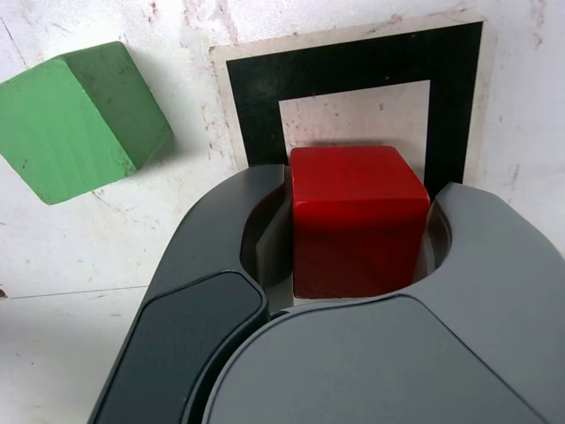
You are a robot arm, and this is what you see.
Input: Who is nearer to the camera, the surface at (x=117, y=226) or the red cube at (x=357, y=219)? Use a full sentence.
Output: Weighing the surface at (x=117, y=226) against the red cube at (x=357, y=219) for camera distance, the nearer is the red cube at (x=357, y=219).
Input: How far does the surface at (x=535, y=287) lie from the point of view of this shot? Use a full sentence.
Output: The surface at (x=535, y=287) is at a depth of 0.064m.
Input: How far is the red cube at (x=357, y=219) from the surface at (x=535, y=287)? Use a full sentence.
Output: The estimated distance from the surface at (x=535, y=287) to the red cube at (x=357, y=219) is 0.046m.
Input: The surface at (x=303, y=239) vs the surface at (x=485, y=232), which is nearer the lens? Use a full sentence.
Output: The surface at (x=303, y=239) and the surface at (x=485, y=232) differ in depth, and the closer of them is the surface at (x=485, y=232).
